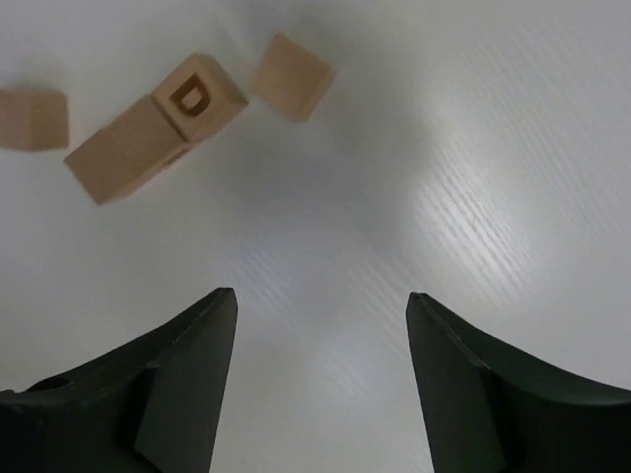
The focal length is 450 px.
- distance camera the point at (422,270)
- About 25.5 cm.
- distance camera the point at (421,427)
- About 28.4 cm.
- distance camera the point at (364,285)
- About 26.2 cm.
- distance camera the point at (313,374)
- About 28.3 cm.
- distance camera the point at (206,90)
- About 21.4 cm.
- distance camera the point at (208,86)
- About 21.4 cm.
